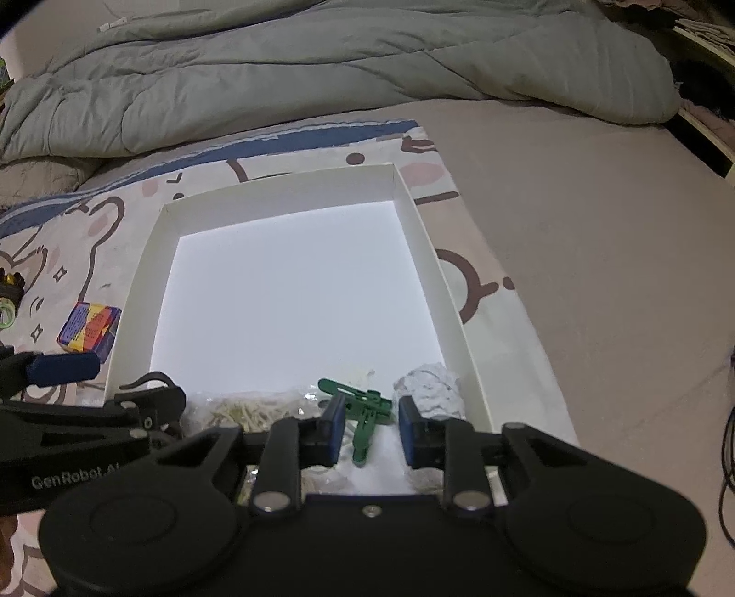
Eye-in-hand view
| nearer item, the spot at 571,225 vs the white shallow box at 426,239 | the white shallow box at 426,239 |
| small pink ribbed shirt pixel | not in view |
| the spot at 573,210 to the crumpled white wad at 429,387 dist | 358 millimetres |
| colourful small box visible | Y |
